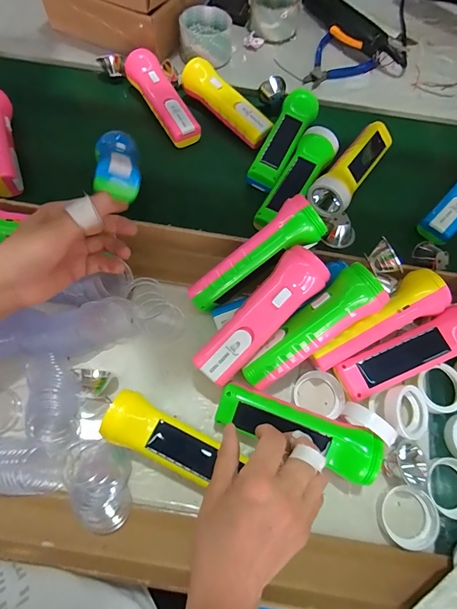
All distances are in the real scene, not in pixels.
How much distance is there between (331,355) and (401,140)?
1.304 feet

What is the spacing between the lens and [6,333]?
0.37 m

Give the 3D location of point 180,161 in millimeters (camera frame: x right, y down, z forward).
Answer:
(-71, -213, 534)

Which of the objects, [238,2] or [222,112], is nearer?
[222,112]

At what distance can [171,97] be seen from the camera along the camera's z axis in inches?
20.54

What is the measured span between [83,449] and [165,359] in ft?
0.39

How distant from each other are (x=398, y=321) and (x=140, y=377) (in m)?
0.28

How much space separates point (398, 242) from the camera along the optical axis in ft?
1.64

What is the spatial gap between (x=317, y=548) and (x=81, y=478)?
0.23m

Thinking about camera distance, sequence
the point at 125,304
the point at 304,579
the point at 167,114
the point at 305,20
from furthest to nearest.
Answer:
1. the point at 305,20
2. the point at 167,114
3. the point at 125,304
4. the point at 304,579

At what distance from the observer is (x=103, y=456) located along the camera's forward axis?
353 millimetres

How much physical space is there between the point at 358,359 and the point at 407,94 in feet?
1.63

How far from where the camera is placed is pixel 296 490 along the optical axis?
10.32 inches

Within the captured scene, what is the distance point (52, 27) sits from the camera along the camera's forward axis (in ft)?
2.02

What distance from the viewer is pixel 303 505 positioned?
0.26 metres

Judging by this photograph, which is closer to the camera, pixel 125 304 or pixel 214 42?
pixel 125 304

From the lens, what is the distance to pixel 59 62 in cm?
58.6

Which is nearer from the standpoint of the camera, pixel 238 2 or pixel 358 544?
pixel 358 544

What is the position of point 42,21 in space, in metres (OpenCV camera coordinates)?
(-0.324, -0.492, 0.626)

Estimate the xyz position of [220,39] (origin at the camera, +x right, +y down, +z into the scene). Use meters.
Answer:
(-0.013, -0.413, 0.560)

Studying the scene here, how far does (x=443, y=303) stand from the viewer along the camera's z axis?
37.8 cm

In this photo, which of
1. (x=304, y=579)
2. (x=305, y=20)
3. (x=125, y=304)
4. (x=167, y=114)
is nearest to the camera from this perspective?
(x=304, y=579)

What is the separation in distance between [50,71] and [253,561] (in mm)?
720
